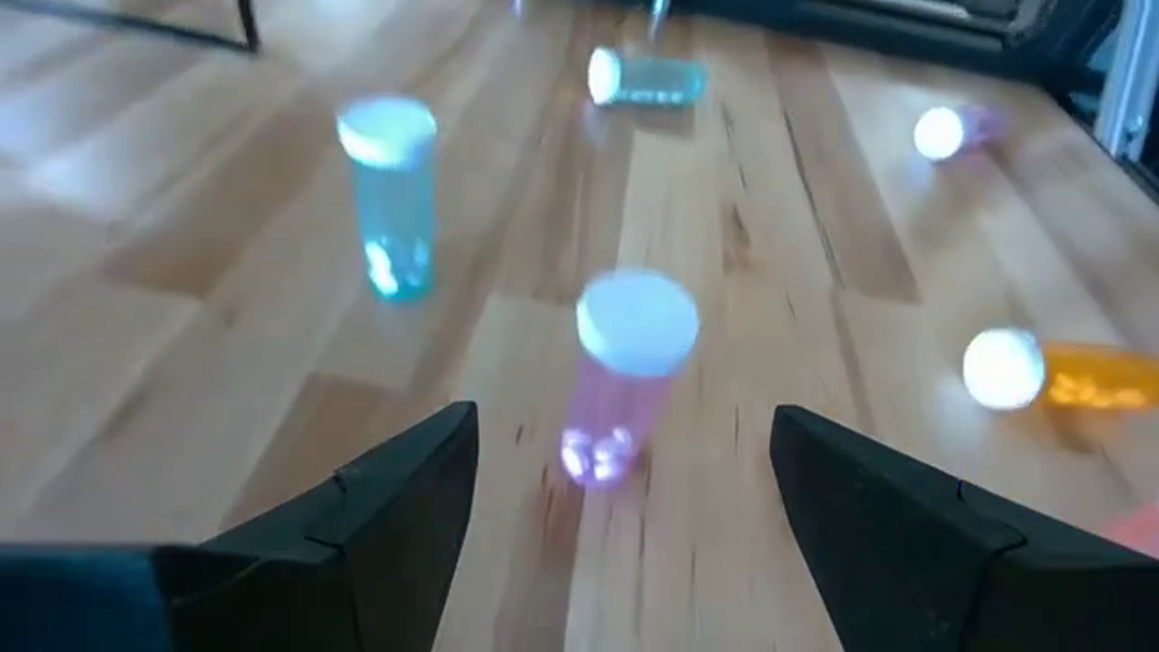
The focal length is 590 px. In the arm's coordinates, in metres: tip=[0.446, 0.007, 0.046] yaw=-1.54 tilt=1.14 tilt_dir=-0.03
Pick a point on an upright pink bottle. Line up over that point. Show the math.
Upright pink bottle: pixel (625, 370)
Going straight down, the gripper lands at: (589, 570)
Error right in the image ≈ -0.001 m
Error up in the image ≈ 0.017 m
Image right, in the arm's axes = (cos(yaw), sin(yaw)) = (cos(-1.54), sin(-1.54)) = (0.031, -1.000)
Image up, in the arm's axes = (-sin(yaw), cos(yaw)) = (1.000, 0.031)
Move = error right × image right + error up × image up = -0.001 × (0.031, -1.000) + 0.017 × (1.000, 0.031) = (0.017, 0.002) m
New position = tip + move = (0.446, 0.007) + (0.017, 0.002) = (0.463, 0.009) m
Distance to move = √(0.017² + 0.002²) = 0.017 m
Lined up before moving (within 0.02 m)? 0.017 < 0.02, so yes
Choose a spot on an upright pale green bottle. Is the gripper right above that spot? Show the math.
Upright pale green bottle: pixel (390, 196)
Going straight down, the gripper lands at: (589, 570)
Error right in the image ≈ -0.067 m
Error up in the image ≈ 0.086 m
Image right, in the arm's axes = (cos(yaw), sin(yaw)) = (cos(-1.54), sin(-1.54)) = (0.031, -1.000)
Image up, in the arm's axes = (-sin(yaw), cos(yaw)) = (1.000, 0.031)
Move = error right × image right + error up × image up = -0.067 × (0.031, -1.000) + 0.086 × (1.000, 0.031) = (0.084, 0.070) m
New position = tip + move = (0.446, 0.007) + (0.084, 0.070) = (0.530, 0.077) m
Distance to move = √(0.084² + 0.070²) = 0.109 m
Lined up (within 0.02 m)? 0.109 ≥ 0.02, so no
